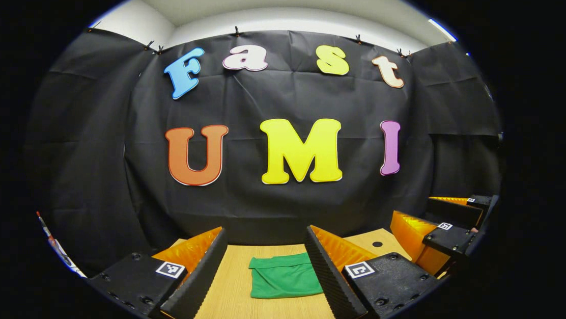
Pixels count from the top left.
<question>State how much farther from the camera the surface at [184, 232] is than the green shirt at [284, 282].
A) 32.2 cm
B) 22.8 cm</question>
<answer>B</answer>
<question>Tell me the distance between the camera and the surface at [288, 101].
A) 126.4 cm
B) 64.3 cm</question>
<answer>B</answer>
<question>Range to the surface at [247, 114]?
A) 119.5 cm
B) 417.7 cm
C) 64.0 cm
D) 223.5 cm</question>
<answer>C</answer>
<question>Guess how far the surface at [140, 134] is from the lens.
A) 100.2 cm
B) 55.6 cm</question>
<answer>B</answer>
